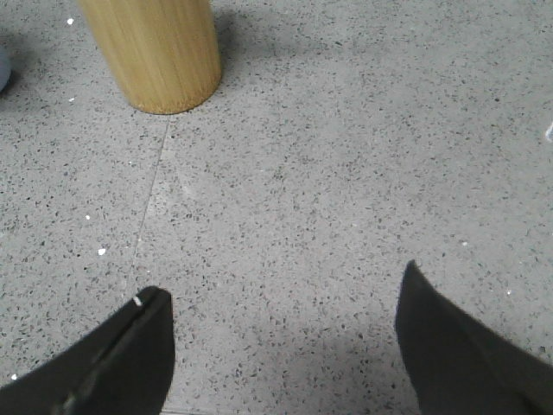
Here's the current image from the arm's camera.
Prompt: Up or down, and how much, to bring the fingers in line with the cylinder at (x=158, y=45) in the wrist camera picture?
Response: Up by 6.6 centimetres.

Prompt: Must the end effector translate rightward to align with the cylinder at (x=158, y=45)?
Response: Nope.

Prompt: How far must I push the gripper forward so the fingertips line up with the cylinder at (x=158, y=45)?
Response: About 18.1 centimetres.

